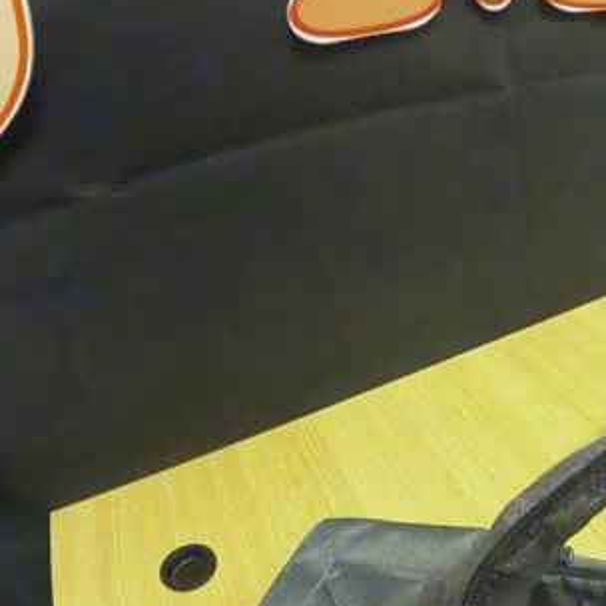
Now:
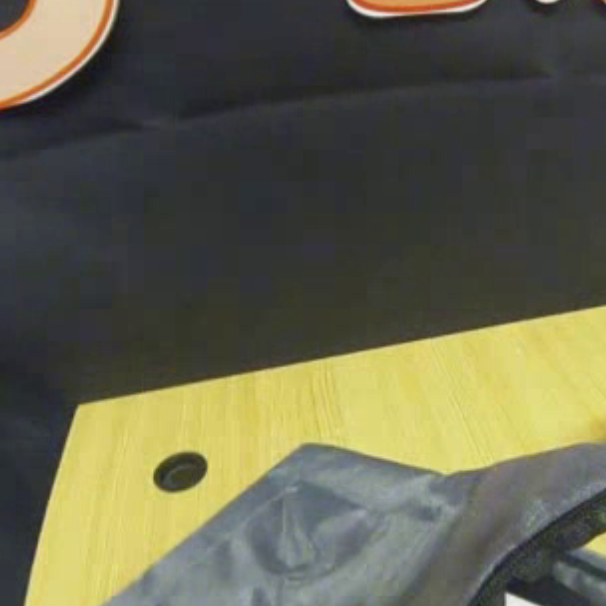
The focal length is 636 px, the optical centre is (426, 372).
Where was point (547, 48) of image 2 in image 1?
[497, 58]
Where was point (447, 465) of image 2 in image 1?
[480, 514]
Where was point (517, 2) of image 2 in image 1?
[465, 13]
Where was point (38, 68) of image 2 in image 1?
out of view
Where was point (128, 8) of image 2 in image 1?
[44, 63]
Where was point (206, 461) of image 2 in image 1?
[212, 551]
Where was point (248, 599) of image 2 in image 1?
out of view
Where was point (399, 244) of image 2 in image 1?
[369, 285]
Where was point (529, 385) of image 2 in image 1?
[529, 409]
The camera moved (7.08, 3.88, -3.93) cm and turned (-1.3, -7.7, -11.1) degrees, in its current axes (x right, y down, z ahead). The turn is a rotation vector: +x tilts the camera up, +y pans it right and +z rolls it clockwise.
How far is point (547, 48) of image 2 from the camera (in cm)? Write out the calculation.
Match in image 1: (497, 58)
Lens distortion: too large to triangulate
Depth ≈ 49.3 cm
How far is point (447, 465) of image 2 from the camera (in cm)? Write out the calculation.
Match in image 1: (480, 514)
Lens distortion: too large to triangulate
Depth ≈ 56.7 cm
